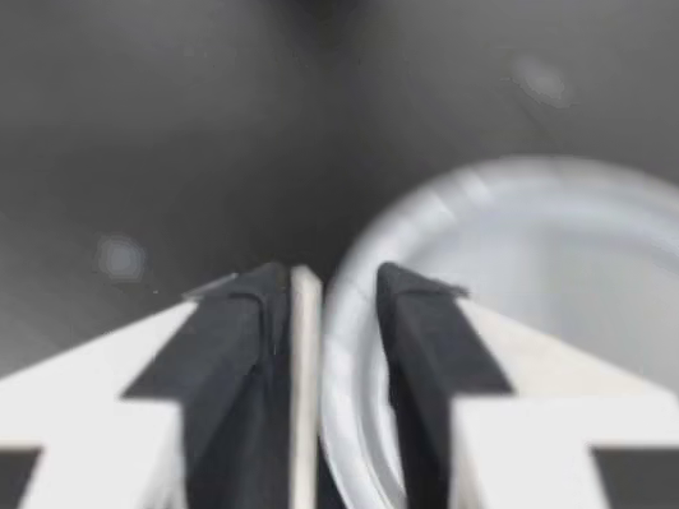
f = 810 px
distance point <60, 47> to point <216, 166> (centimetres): 15.1
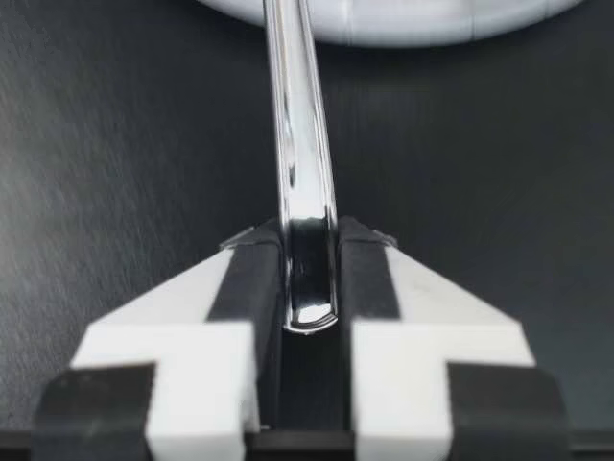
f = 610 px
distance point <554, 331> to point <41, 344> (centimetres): 16.2
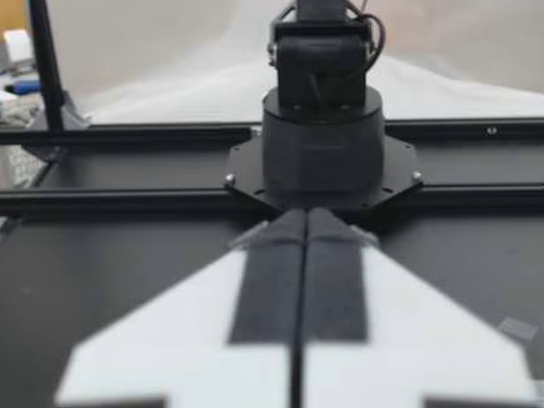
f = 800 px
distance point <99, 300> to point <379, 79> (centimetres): 52.6
